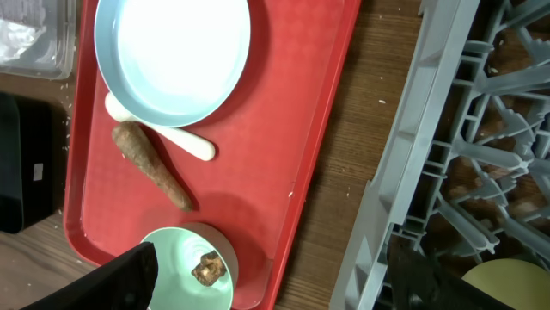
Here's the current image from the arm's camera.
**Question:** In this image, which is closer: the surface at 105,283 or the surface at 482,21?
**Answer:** the surface at 105,283

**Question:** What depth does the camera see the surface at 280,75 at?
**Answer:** 279 mm

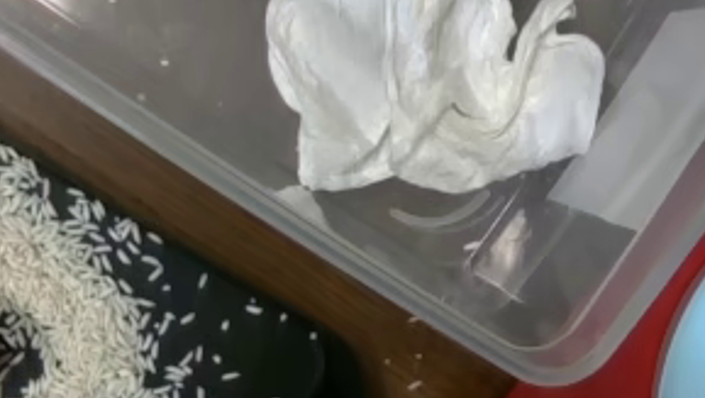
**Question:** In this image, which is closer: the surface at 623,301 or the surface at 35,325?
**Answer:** the surface at 623,301

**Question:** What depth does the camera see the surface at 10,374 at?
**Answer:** 283 mm

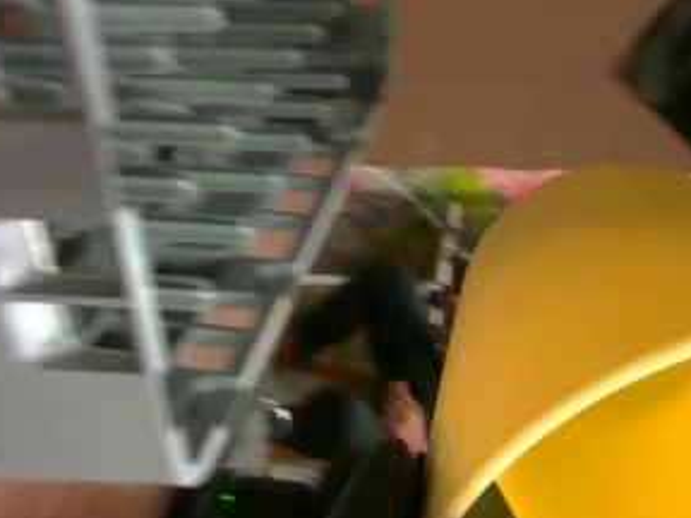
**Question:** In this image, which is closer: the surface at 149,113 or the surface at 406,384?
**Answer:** the surface at 149,113

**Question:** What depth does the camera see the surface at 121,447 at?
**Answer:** 304 mm

